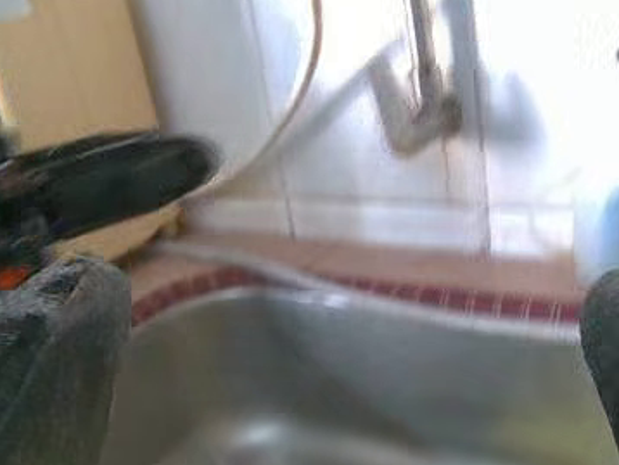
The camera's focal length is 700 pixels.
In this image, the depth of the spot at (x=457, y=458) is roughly 511 mm.
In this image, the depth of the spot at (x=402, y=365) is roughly 509 mm.
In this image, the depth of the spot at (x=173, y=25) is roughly 632 mm.
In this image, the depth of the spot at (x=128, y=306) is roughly 101 mm.
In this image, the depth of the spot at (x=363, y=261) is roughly 560 mm.
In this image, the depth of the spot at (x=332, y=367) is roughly 550 mm.
